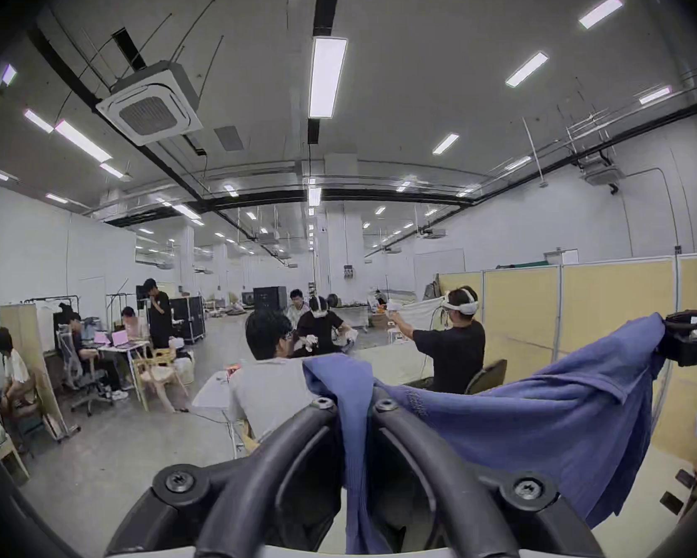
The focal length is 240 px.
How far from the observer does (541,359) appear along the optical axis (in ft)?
4.820

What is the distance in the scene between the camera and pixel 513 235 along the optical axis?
271.75 inches

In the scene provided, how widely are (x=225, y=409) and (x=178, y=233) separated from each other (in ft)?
25.087

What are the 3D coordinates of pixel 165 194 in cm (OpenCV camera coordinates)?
(-523.5, -242.9, 521.3)

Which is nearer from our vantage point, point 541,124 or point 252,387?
point 252,387

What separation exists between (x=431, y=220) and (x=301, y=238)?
16.034 ft

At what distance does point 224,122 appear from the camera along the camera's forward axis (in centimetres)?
426.3

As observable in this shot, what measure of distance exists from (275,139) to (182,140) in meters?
2.510

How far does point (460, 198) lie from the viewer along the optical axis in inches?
255.81

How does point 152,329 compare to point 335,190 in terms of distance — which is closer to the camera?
point 152,329

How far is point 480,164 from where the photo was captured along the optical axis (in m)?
6.841

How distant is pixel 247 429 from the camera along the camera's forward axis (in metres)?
0.864

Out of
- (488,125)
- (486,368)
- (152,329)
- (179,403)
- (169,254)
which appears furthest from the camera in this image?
(169,254)

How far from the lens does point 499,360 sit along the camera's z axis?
1237 mm

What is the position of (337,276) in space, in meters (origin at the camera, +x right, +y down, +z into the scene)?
(-0.307, -0.069, 6.440)

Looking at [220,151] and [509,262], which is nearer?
[220,151]

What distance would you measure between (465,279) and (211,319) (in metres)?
7.744

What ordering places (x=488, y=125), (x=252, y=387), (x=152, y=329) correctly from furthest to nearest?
1. (x=488, y=125)
2. (x=152, y=329)
3. (x=252, y=387)

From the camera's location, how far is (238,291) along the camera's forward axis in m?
7.569

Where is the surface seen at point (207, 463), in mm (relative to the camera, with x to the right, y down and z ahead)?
(-1152, 1466, 1300)

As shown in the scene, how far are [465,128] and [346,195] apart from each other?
148.54 inches

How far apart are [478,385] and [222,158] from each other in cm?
759.1

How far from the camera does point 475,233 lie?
318.17 inches
